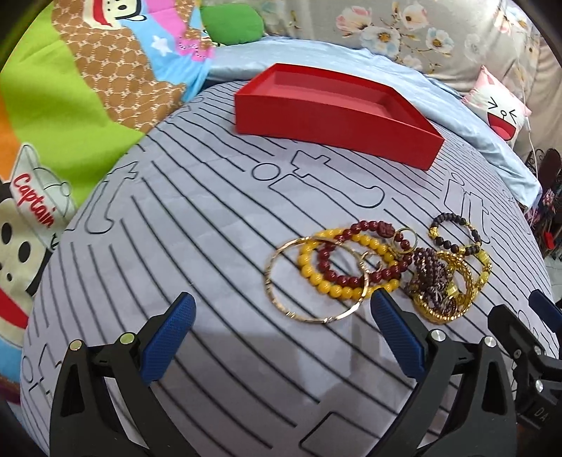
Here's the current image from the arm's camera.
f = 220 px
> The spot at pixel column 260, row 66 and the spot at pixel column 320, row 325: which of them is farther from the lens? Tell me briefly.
The spot at pixel column 260, row 66, by depth.
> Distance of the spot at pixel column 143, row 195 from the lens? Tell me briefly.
Close to 16.0 centimeters.
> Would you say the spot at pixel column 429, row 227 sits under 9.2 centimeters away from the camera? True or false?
False.
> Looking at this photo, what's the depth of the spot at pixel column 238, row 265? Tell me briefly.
13.2 centimeters or so.
